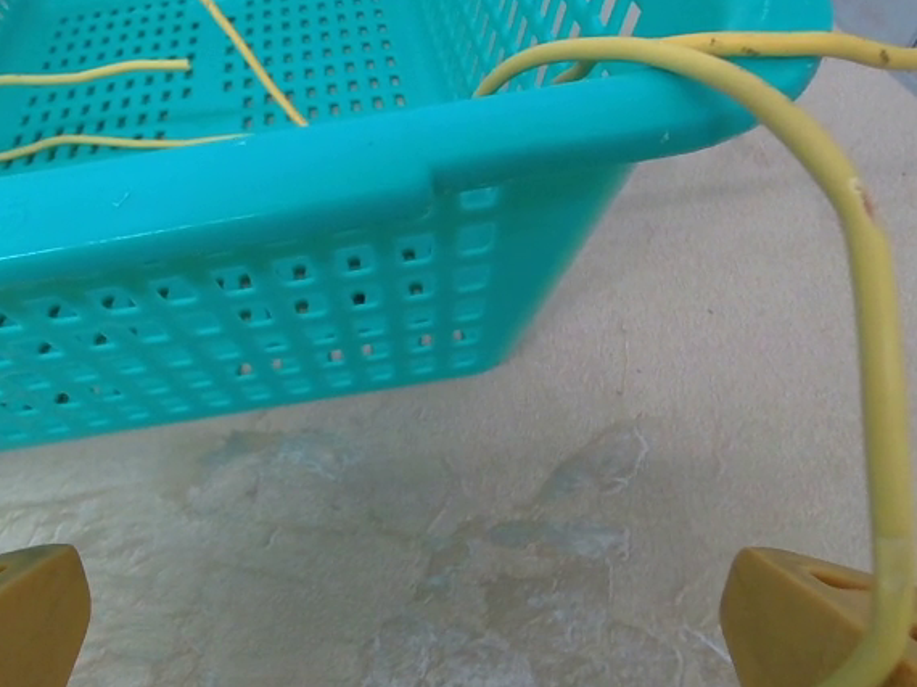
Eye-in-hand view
1. To get my fingers lined up with the teal basket at pixel [238, 267], which way and how far do I move sideways?
left 2.7 centimeters
2. Along the hand's up/down axis, how far is the teal basket at pixel [238, 267] from the gripper's pointing line?
up 3.7 centimeters
3. How far forward must the end effector still travel before its fingertips draw even with the teal basket at pixel [238, 267]?
roughly 3.1 centimeters
